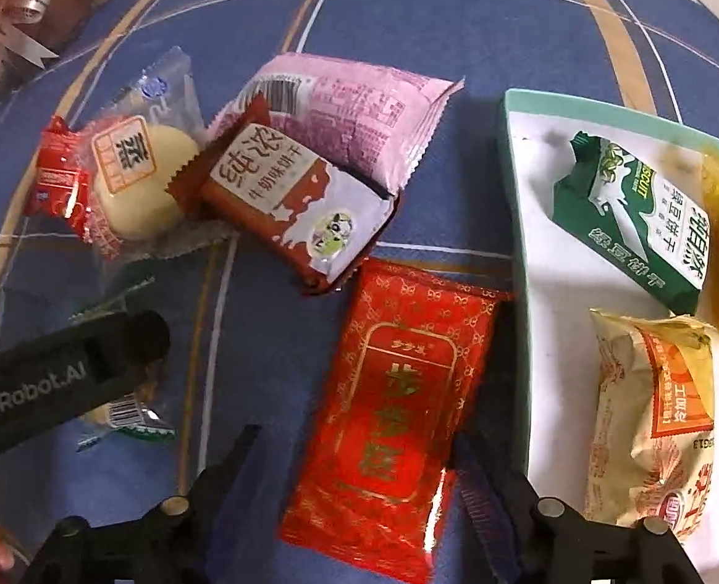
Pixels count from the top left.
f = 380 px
### Need depth of the green biscuit packet at [635, 218] from the camera.
11.2 cm

### whats closer to the camera the brown biscuit packet at [289, 200] or the spot at pixel [127, 373]
the spot at pixel [127, 373]

### What depth does the camera see the pink packet at [344, 113] at?
13.5 cm

